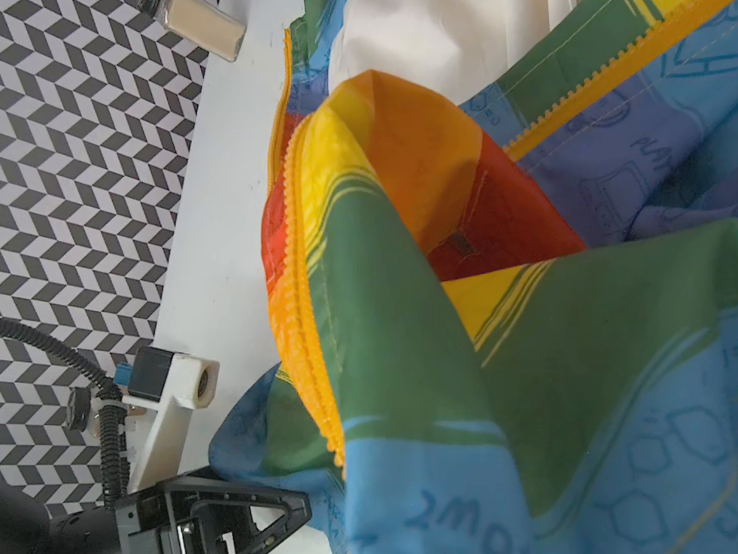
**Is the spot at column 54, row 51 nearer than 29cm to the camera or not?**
No.

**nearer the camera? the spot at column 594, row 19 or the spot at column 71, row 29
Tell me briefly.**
The spot at column 594, row 19 is closer.

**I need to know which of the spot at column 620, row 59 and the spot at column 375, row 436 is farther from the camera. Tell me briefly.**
The spot at column 620, row 59 is deeper.

